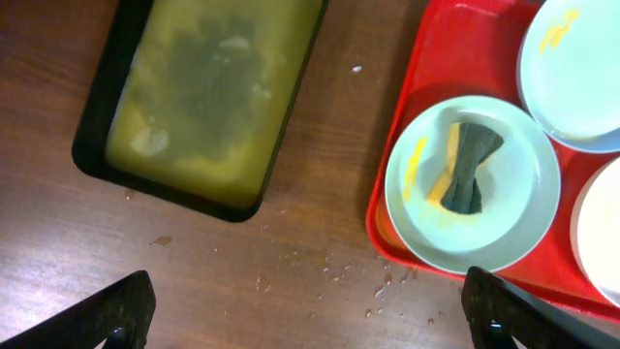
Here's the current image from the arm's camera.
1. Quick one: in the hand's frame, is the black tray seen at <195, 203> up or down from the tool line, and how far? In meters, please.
Shift 0.096m down.
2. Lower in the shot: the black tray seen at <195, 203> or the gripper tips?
The gripper tips are lower in the shot.
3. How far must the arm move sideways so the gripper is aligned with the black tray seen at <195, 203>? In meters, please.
0.119m left or so.
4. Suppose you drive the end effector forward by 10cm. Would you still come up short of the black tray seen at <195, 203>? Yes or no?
Yes.
